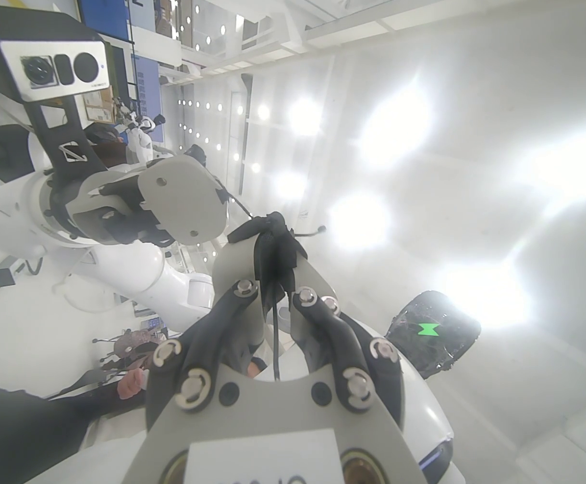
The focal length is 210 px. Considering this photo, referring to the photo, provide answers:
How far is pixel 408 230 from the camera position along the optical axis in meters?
4.15

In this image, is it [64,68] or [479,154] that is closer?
[64,68]

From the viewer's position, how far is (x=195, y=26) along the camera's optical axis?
4954 mm

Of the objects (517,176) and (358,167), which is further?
(358,167)

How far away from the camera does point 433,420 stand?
1.169 ft

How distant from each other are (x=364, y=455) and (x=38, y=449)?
0.95 metres

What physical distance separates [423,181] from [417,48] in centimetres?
220.0

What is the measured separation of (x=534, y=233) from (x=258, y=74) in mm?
6437

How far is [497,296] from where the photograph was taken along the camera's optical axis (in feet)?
12.00

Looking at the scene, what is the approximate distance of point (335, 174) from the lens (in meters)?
4.86

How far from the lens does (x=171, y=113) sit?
6288mm

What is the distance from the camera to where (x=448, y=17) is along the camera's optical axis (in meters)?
3.46

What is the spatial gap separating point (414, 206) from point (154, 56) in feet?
20.58

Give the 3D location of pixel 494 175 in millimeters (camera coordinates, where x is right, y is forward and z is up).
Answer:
(2913, 3302, 973)

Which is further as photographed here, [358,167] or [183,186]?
[358,167]

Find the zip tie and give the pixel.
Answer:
(273, 259)

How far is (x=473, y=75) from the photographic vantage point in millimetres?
3287

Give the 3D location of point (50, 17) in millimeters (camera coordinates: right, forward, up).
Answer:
(-148, 121, 137)
